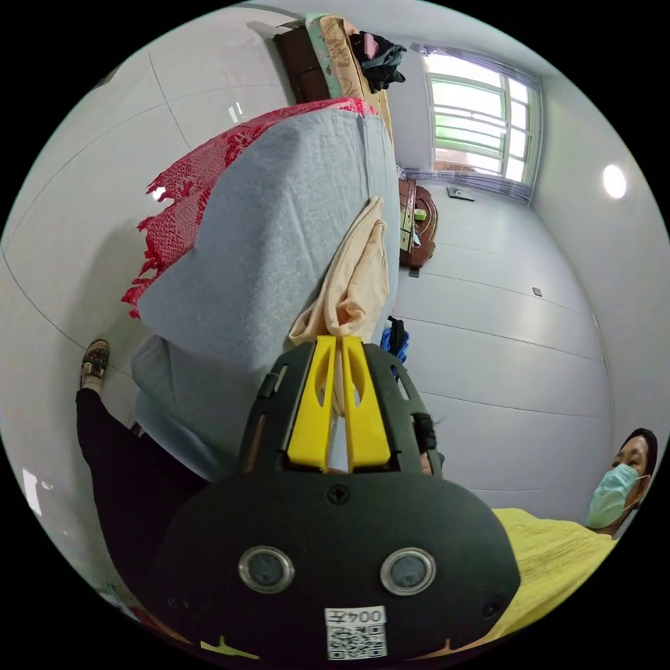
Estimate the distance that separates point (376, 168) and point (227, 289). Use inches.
25.7 inches
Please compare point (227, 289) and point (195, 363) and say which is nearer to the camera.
point (227, 289)
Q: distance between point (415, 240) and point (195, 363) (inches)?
115.9 inches
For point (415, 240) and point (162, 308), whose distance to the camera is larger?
point (415, 240)
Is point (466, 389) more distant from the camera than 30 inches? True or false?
true
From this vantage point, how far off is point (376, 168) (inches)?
19.6 inches
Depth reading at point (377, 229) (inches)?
18.3 inches
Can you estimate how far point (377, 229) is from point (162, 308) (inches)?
19.7 inches
